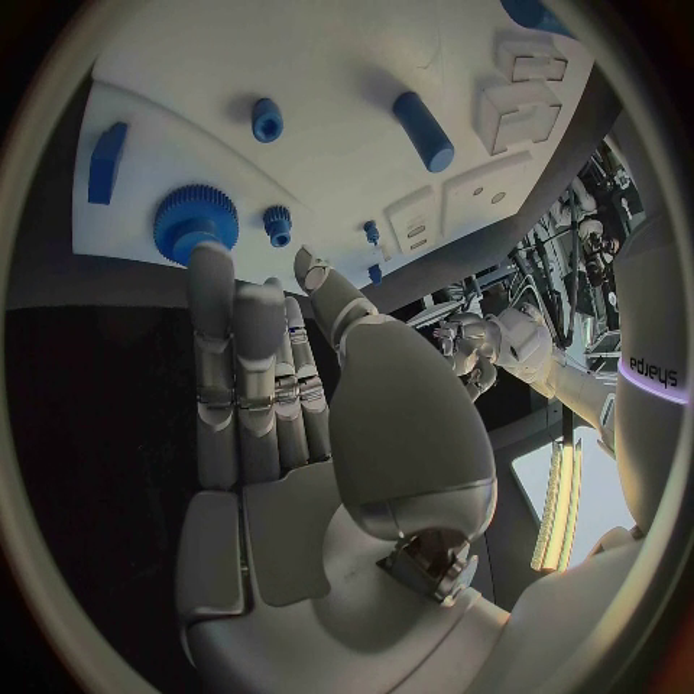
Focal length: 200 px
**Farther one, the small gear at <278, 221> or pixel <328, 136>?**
Out of the small gear at <278, 221> and pixel <328, 136>, the one further from the camera is the small gear at <278, 221>.

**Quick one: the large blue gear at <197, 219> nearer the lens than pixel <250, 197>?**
yes

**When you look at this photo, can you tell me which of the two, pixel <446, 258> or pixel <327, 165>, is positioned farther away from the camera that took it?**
Measured from the camera, the farther of pixel <446, 258> and pixel <327, 165> is pixel <446, 258>.

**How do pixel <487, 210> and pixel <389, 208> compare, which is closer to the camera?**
The nearer to the camera, of pixel <487, 210> and pixel <389, 208>, is pixel <389, 208>.

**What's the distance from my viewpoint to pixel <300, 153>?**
From the lens, pixel <300, 153> is about 9 cm away.

